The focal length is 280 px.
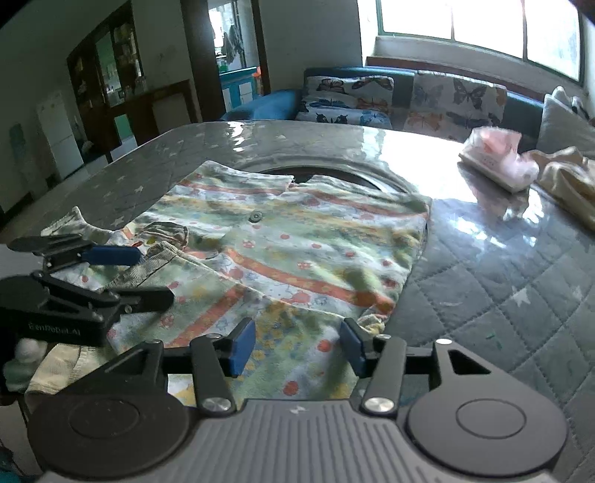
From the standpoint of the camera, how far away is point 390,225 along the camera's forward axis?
0.261 m

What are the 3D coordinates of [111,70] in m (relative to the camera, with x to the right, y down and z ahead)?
(-2.866, -2.879, 2.771)

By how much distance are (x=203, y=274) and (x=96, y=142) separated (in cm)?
494.4

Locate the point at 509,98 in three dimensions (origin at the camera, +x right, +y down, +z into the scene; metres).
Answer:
(1.299, -0.975, 1.096)

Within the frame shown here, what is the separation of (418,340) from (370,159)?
303mm

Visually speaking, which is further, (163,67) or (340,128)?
(163,67)

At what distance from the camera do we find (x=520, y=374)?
13.0 centimetres

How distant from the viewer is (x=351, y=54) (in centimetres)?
154.0

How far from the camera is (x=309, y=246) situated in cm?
25.1

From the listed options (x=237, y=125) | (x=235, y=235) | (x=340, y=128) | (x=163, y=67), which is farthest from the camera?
(x=163, y=67)

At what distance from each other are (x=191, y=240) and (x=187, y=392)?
0.562ft

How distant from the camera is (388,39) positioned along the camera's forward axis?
173.6cm

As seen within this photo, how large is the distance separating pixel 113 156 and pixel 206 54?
7.205 feet

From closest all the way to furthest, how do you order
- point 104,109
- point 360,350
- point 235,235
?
1. point 360,350
2. point 235,235
3. point 104,109

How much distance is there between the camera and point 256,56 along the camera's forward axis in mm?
3339

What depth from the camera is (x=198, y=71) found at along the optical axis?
2.119 m

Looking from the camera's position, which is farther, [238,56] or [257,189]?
[238,56]

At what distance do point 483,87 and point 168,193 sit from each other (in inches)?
68.98

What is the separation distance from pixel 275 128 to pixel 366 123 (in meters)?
1.132

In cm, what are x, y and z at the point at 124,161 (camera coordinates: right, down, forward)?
(-43.7, -24.3, 56.8)

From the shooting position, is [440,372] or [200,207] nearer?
[440,372]

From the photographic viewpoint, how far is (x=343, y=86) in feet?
4.973

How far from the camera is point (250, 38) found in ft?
10.358
